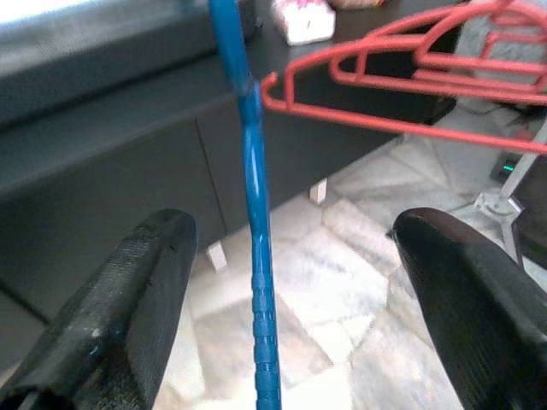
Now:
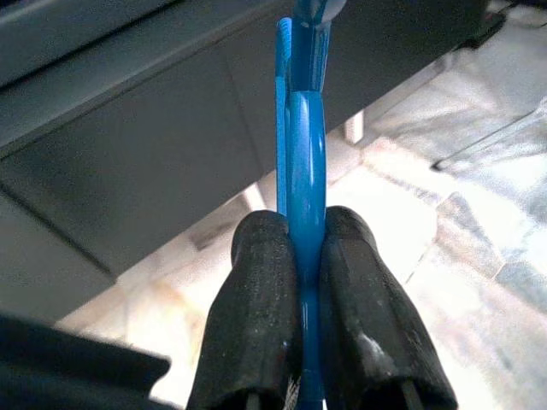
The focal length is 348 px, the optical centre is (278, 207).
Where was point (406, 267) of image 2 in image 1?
[356, 333]
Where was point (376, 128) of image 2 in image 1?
[338, 190]
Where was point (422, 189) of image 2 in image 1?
[377, 255]
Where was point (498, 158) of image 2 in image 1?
hidden
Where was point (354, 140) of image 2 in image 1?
[317, 200]
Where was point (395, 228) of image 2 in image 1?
[349, 292]
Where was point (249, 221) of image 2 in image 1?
on the gripper
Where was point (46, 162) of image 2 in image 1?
[6, 224]
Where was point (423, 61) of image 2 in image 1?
[383, 139]
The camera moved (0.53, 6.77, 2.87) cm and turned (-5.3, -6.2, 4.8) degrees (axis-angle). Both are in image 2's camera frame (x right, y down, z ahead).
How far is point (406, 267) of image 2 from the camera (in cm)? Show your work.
In image 1: (356, 333)
Lens distortion: small
With the camera's turn undone = (356, 333) rotated by (5.3, 6.2, -4.8) degrees = (403, 293)
Parallax in y = 293 − 267 = 26 px
Pixels from centre = 293 − 207 = 86 px
Depth = (focal length × move down − pixels from centre × move ahead) ÷ parallax = (348 × 6.77 − 86 × 2.87) ÷ 26 = (2355.96 − 246.82) ÷ 26 = 2109.14 ÷ 26 = 81.1 cm
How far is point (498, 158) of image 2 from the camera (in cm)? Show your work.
In image 1: hidden, so can't triangulate
Estimated depth ≈ 93.3 cm
